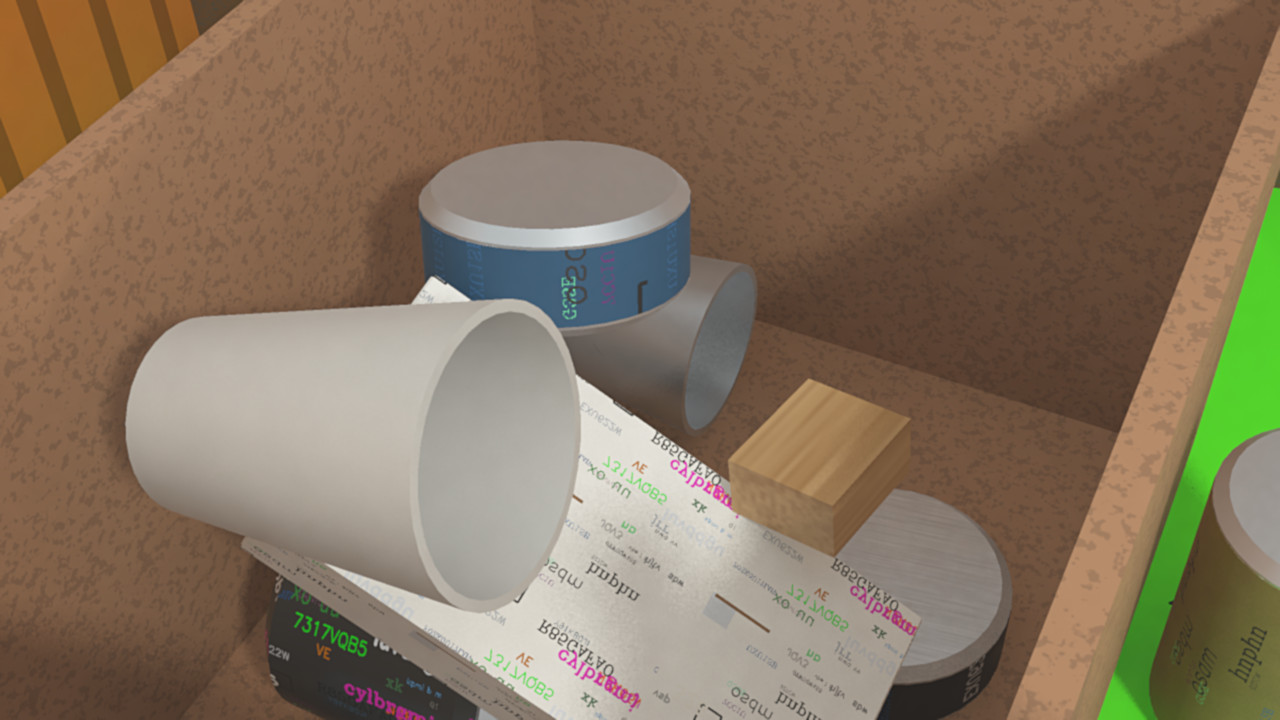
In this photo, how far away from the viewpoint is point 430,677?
48.5 cm

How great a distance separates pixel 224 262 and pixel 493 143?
0.167 m

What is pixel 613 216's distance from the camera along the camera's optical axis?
46.8 centimetres

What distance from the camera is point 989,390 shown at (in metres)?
0.659

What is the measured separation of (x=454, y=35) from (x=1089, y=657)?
0.368m

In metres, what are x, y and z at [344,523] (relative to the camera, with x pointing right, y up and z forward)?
(-0.068, -0.037, 0.362)

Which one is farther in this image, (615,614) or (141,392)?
(615,614)

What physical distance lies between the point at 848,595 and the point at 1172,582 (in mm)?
175

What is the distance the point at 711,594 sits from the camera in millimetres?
465

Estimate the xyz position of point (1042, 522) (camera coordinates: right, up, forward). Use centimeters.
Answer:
(15.5, -6.3, 61.0)

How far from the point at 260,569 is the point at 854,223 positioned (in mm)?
265

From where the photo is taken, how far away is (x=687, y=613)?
1.511 feet

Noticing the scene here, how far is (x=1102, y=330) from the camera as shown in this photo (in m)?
0.610

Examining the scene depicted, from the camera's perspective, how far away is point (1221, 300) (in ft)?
1.243

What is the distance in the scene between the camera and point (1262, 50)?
0.506 metres

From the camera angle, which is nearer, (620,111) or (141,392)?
(141,392)

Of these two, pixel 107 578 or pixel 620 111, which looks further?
pixel 620 111
